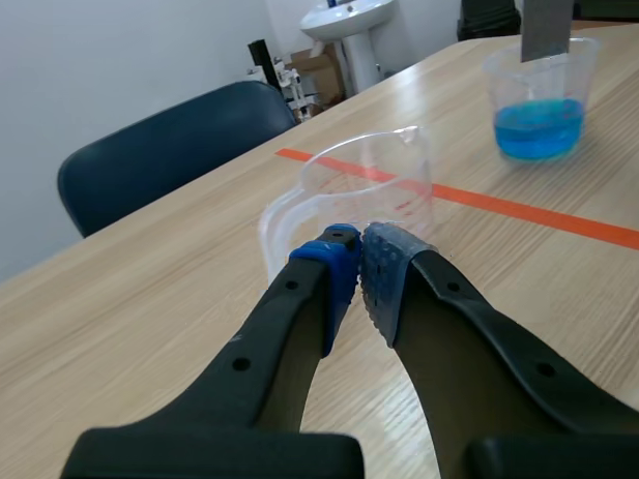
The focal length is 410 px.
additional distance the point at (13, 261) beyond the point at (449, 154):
55.8 inches.
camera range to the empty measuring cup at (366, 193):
9.5 inches.
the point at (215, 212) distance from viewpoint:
19.1 inches.
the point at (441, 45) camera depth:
95.9 inches.
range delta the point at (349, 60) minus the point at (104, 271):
78.5 inches.
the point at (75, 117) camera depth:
76.4 inches.
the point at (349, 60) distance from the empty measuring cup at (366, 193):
95.8 inches.
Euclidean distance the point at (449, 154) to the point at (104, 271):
15.6 inches.
